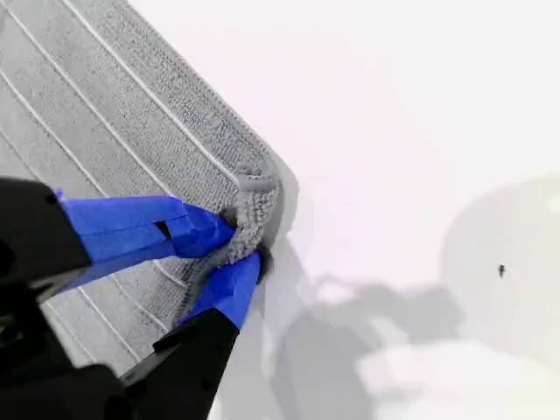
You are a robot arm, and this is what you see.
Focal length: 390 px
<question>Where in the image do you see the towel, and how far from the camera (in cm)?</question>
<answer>(97, 131), 17.4 centimeters</answer>
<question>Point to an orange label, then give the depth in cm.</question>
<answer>No orange label in this image</answer>
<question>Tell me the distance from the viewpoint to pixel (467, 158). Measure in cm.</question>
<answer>12.3</answer>
